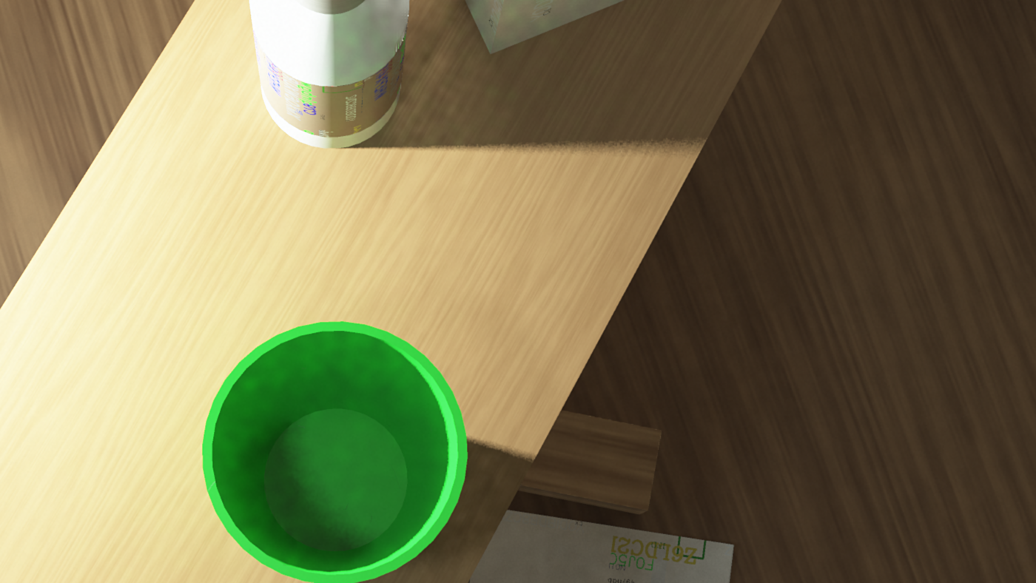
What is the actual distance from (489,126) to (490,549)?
0.46m

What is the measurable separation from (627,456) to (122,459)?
494 millimetres

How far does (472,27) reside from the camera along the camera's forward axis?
0.68 metres

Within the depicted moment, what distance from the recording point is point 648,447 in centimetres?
108.2

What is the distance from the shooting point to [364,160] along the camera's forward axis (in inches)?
26.15

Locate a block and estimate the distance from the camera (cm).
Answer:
(596,463), 107.7 cm

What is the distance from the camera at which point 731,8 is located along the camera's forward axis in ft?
2.27

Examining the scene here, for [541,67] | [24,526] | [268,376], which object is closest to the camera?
[268,376]

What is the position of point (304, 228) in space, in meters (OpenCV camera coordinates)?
(-0.079, -0.023, 0.657)

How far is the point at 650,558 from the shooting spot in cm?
108.2

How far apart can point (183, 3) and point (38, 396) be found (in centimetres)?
55.7

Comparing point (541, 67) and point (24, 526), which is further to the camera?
point (541, 67)

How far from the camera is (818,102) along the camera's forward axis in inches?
46.16

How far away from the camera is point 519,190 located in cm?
66.8

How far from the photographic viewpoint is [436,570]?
0.64 metres

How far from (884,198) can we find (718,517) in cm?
23.9

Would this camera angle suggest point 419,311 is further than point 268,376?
Yes

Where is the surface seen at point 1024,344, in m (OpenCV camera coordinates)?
(0.329, 0.034, 1.153)
